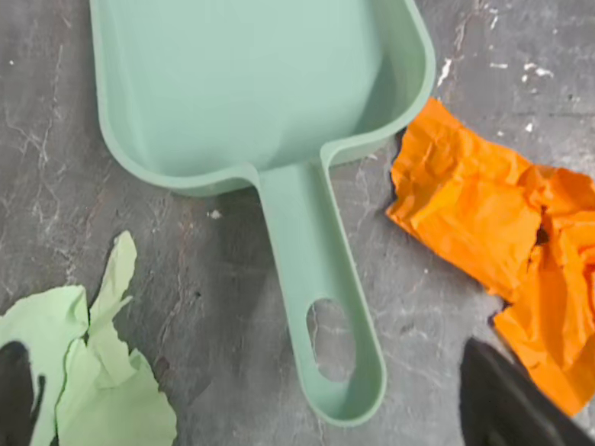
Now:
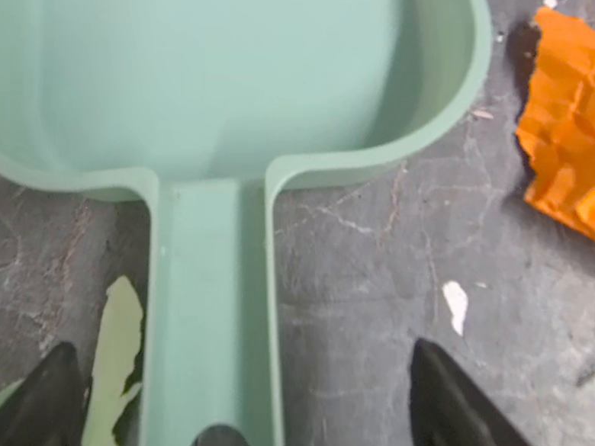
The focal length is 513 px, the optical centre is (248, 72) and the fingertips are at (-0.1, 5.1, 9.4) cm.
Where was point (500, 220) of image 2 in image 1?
[372, 225]
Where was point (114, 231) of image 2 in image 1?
[122, 203]
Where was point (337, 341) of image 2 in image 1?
[257, 289]
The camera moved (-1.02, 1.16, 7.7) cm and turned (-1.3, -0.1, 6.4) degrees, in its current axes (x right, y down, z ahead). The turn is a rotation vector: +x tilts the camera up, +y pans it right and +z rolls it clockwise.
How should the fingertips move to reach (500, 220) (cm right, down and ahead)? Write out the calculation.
Same point in image 1: (372, 225)
Lens distortion: small
Without the rotation = (372, 225) rotated by (1.3, 0.1, -6.4) degrees = (388, 198)
Disparity in x = 388 - 500 = -112 px
Pixels from centre = 388 - 248 = 140 px
Depth = (focal length * move right - pixels from centre * move ahead) / disparity = (513 * (-1.02) - 140 * 7.7) / (-112) = (-523.26 - 1078) / (-112) = -1601.26 / (-112) = 14.3 cm
Right of the camera ≈ 7.1 cm
Down from the camera ≈ 3.9 cm
From the fingertips = (right, down, depth) - fingertips = (7.1, 3.9, 14.3) - (-0.1, 5.1, 9.4) = (7.2, -1.2, 4.9) cm
Would closing now pinch that exact spot? no
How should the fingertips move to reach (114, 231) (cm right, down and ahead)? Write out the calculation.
Same point in image 1: (122, 203)
Lens distortion: small, but non-square pixels can throw off triangulation
Estimated depth ≈ 14.6 cm
Right of the camera ≈ -3.8 cm
Down from the camera ≈ 4.2 cm
From the fingertips = (right, down, depth) - fingertips = (-3.8, 4.2, 14.6) - (-0.1, 5.1, 9.4) = (-3.7, -0.9, 5.2) cm
Would closing now pinch that exact spot? no
